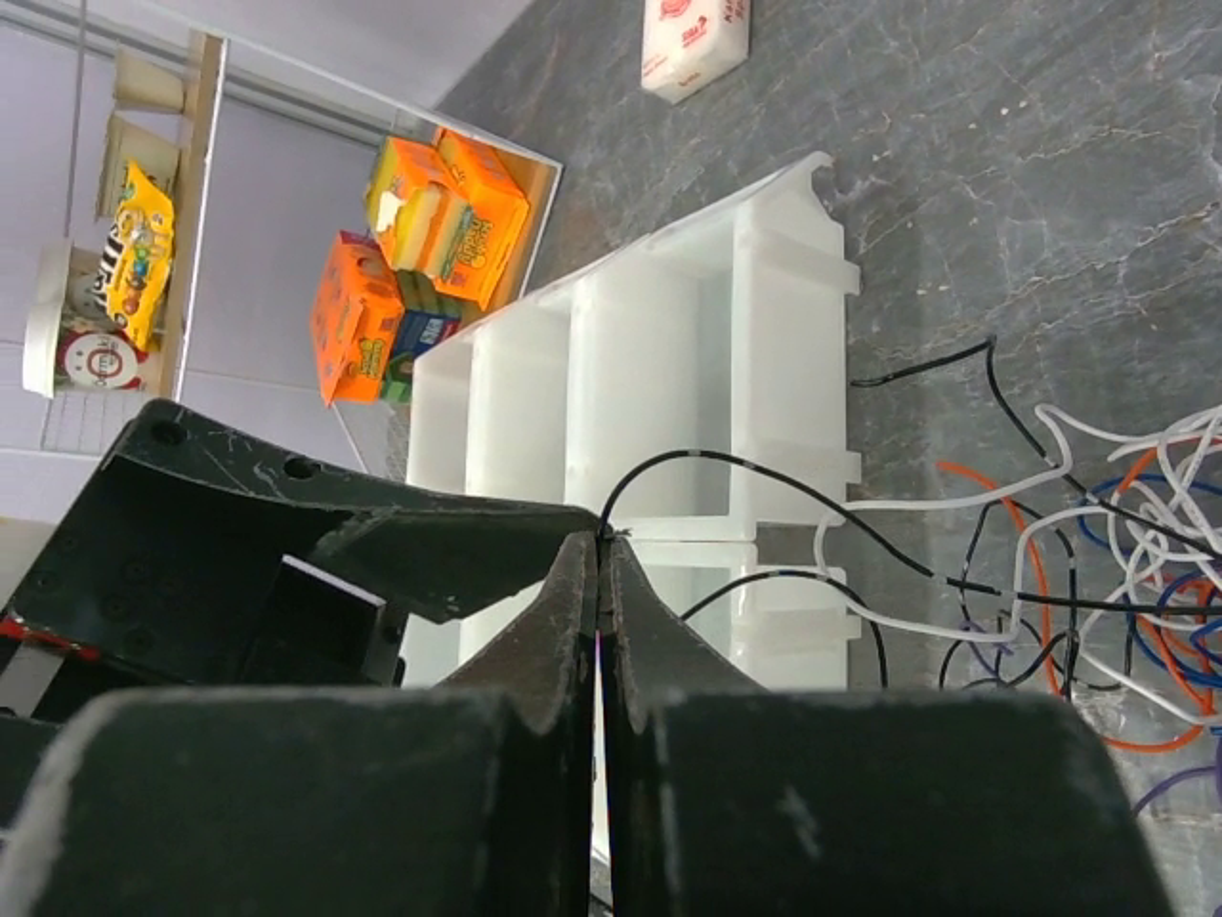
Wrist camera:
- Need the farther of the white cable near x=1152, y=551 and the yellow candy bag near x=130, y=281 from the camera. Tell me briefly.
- Looks like the yellow candy bag.
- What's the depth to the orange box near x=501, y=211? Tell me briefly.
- Its depth is about 0.600 m.
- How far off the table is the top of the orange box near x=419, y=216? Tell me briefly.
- It reaches 0.109 m.
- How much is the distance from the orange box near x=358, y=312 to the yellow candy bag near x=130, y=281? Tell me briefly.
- roughly 0.157 m
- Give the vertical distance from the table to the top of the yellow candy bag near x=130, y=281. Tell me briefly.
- Its top is 0.282 m up.
